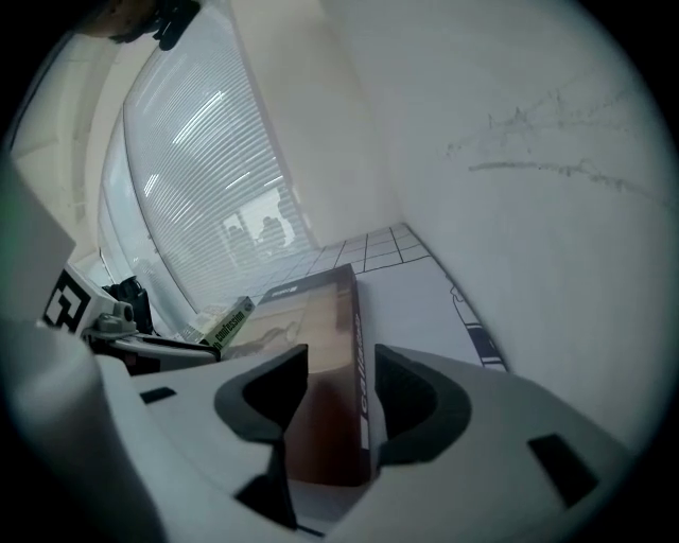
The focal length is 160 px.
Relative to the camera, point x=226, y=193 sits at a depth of 501mm.
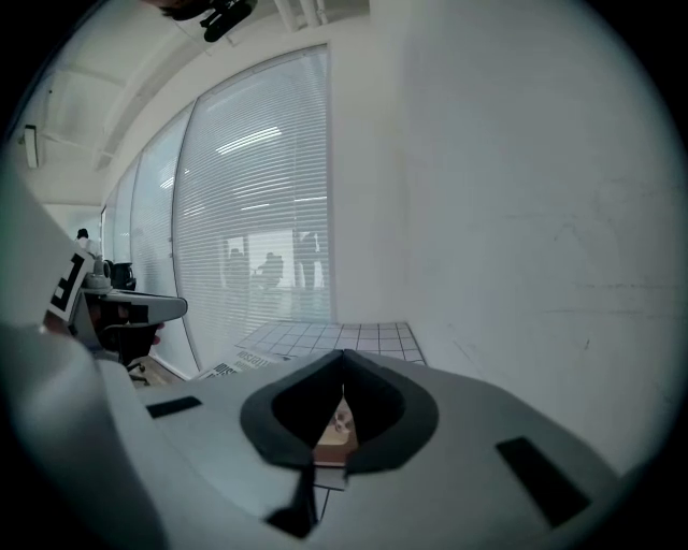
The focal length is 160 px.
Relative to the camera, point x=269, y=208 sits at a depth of 641mm.
